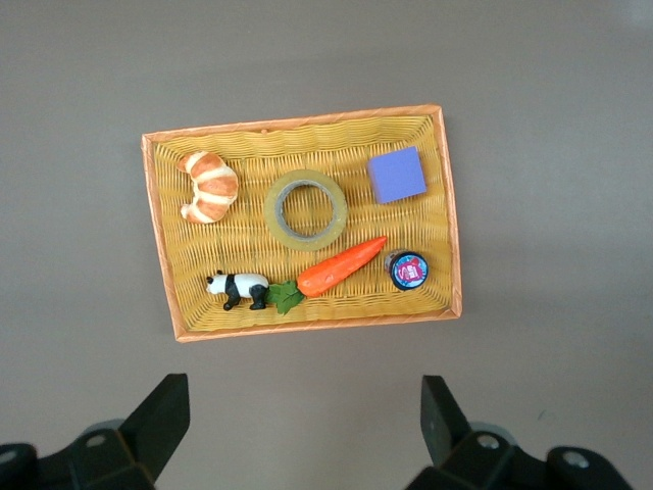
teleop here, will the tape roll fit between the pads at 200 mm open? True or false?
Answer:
True
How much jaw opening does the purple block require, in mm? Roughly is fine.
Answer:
65 mm
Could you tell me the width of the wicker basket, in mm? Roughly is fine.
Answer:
279 mm
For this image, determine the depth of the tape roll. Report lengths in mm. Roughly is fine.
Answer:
528 mm
